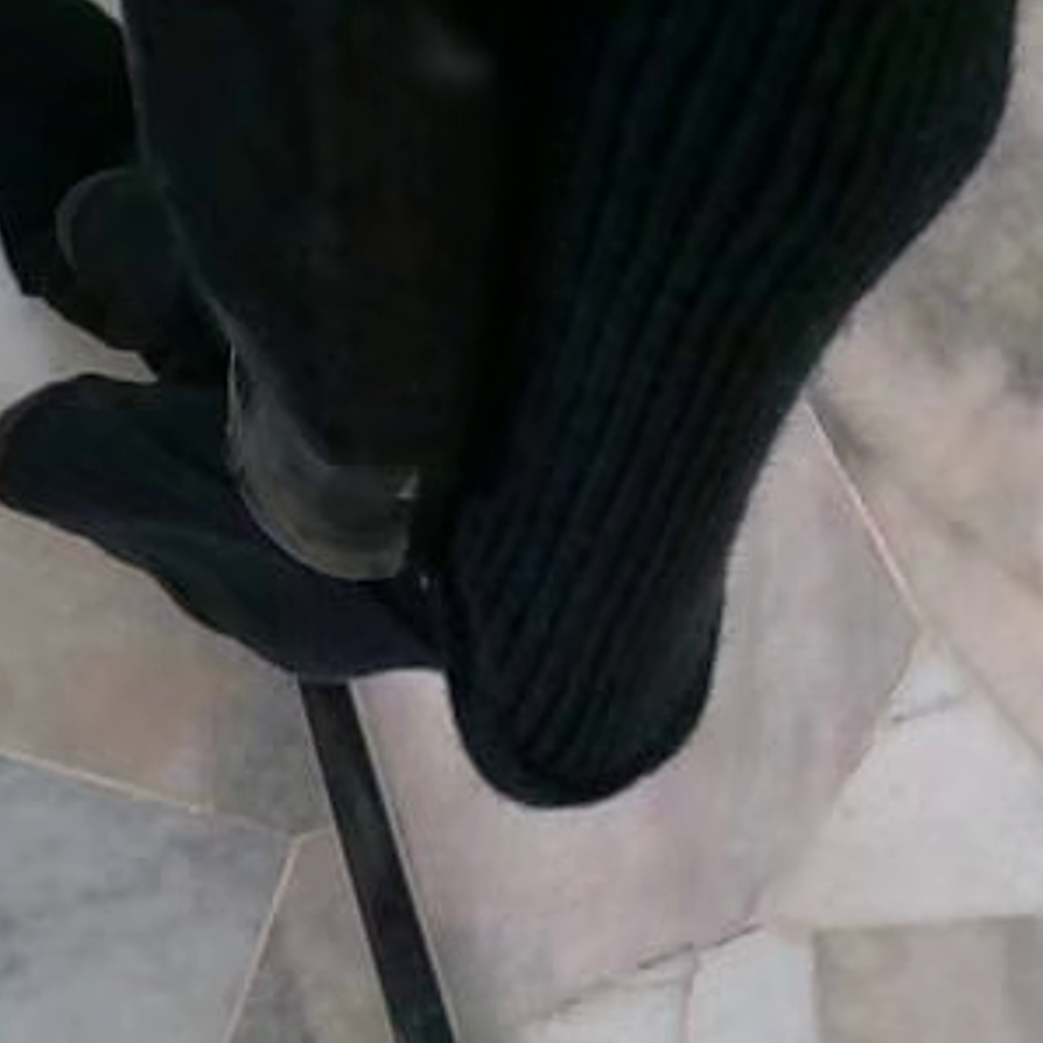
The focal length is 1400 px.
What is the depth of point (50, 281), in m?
0.582
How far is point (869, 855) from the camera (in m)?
0.714
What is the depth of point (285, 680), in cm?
65.6
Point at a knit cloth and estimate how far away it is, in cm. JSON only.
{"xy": [785, 92], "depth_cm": 5.7}
